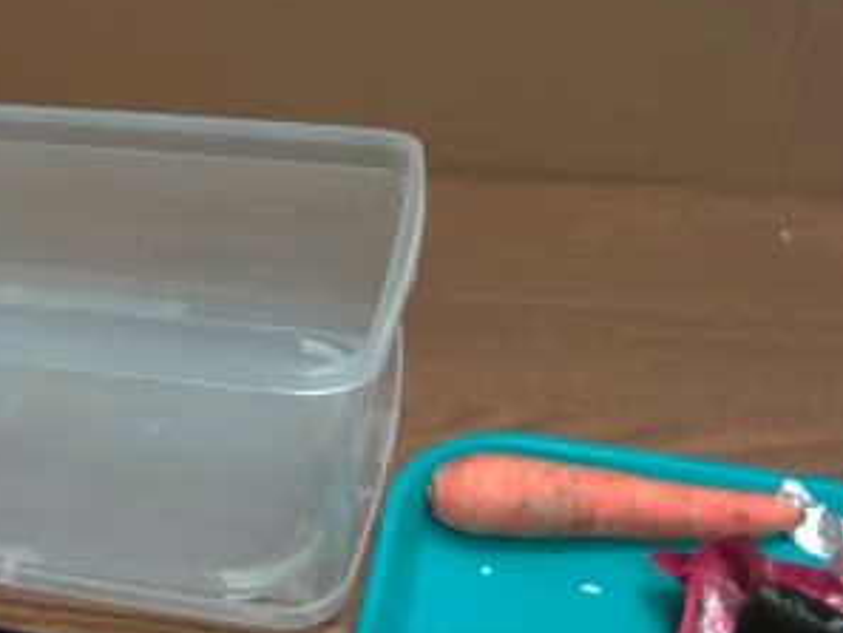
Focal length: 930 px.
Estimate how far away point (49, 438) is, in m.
0.281
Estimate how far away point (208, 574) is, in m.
0.311
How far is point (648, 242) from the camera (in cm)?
52.9
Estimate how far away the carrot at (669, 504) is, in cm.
32.5
